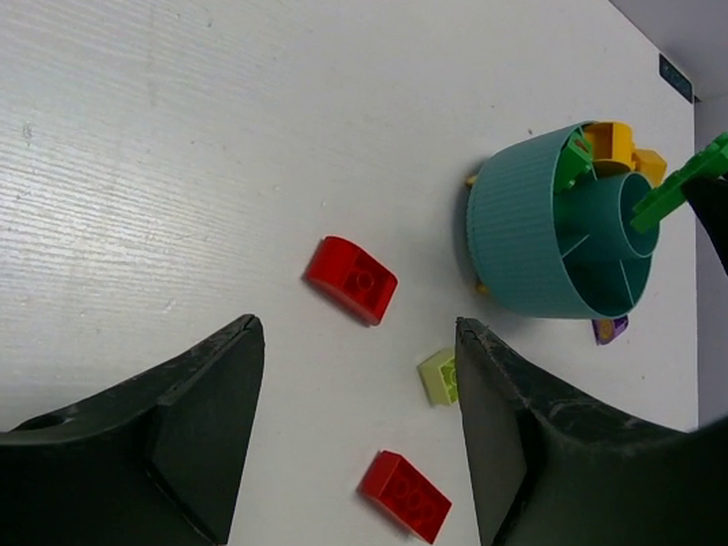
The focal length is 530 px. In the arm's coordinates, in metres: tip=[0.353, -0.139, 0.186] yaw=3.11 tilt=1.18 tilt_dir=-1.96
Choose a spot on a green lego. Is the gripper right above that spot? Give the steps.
Green lego: at (727, 150)
Where the gripper would land: (157, 339)
Offset right in the image ≈ 0.195 m
Offset up in the image ≈ 0.092 m
Image right, in the arm's axes = (cos(yaw), sin(yaw)) = (cos(3.11), sin(3.11)) = (-1.000, 0.032)
Image up, in the arm's axes = (-sin(yaw), cos(yaw)) = (-0.032, -1.000)
Move = offset right · image right + offset up · image up = 0.195 · (-1.000, 0.032) + 0.092 · (-0.032, -1.000) = (-0.198, -0.086) m
Goal = tip + move = (0.353, -0.139) + (-0.198, -0.086) = (0.155, -0.225) m
Distance to move = √((-0.198)² + (-0.086)²) = 0.216 m
Lined up (within 0.02 m)? 0.216 ≥ 0.02, so no
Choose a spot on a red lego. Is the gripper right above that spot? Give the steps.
Red lego: at (403, 492)
Where the gripper would land: (157, 339)
Offset right in the image ≈ 0.159 m
Offset up in the image ≈ -0.097 m
Image right, in the arm's axes = (cos(yaw), sin(yaw)) = (cos(3.11), sin(3.11)) = (-1.000, 0.032)
Image up, in the arm's axes = (-sin(yaw), cos(yaw)) = (-0.032, -1.000)
Move = offset right · image right + offset up · image up = 0.159 · (-1.000, 0.032) + (-0.097) · (-0.032, -1.000) = (-0.156, 0.102) m
Goal = tip + move = (0.353, -0.139) + (-0.156, 0.102) = (0.197, -0.037) m
Distance to move = √((-0.156)² + 0.102²) = 0.186 m
Lined up (within 0.02 m)? 0.186 ≥ 0.02, so no
